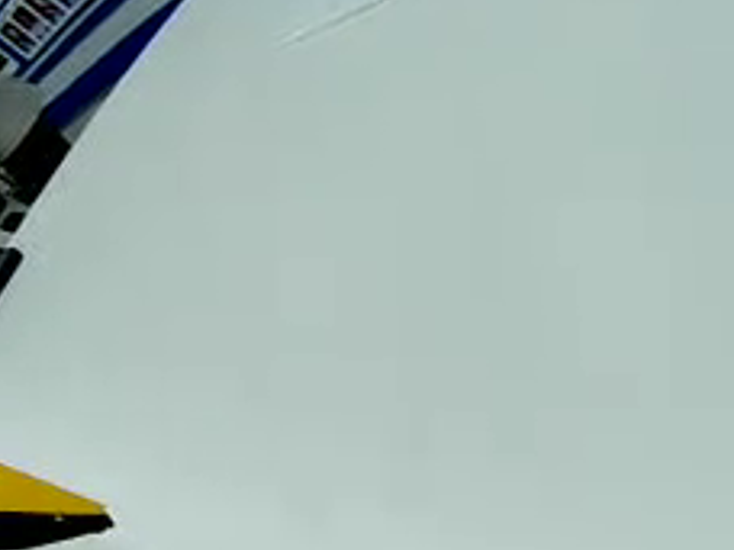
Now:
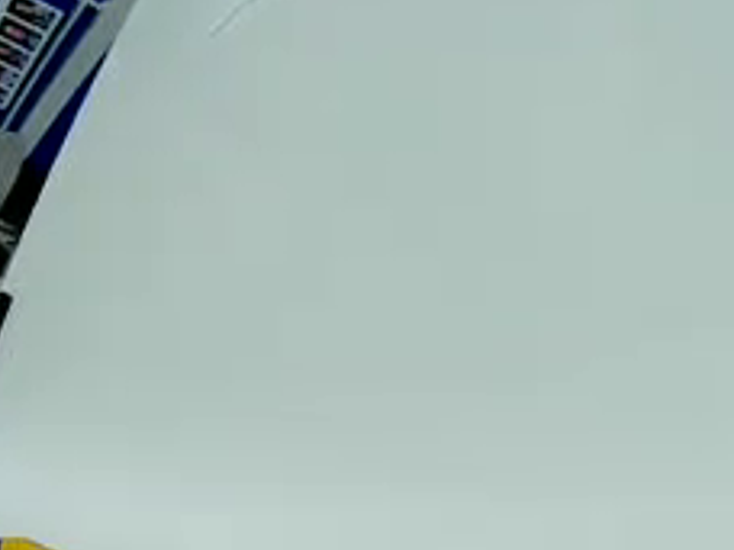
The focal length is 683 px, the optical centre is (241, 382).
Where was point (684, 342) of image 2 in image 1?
[707, 459]
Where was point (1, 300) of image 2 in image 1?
[11, 257]
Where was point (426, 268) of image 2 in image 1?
[488, 341]
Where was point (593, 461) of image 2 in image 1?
[617, 541]
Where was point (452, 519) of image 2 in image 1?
out of view
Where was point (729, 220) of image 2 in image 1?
out of view
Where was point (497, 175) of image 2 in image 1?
[567, 273]
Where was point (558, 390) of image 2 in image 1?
[595, 476]
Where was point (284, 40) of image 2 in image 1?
[363, 77]
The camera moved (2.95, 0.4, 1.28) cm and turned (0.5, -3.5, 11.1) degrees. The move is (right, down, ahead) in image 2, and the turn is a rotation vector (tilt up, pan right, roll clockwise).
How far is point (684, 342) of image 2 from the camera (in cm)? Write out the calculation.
In image 1: (707, 459)
Lens distortion: too large to triangulate
Estimated depth ≈ 9.6 cm
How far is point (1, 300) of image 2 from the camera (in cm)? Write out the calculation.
In image 1: (11, 257)
Lens distortion: too large to triangulate
Estimated depth ≈ 67.1 cm
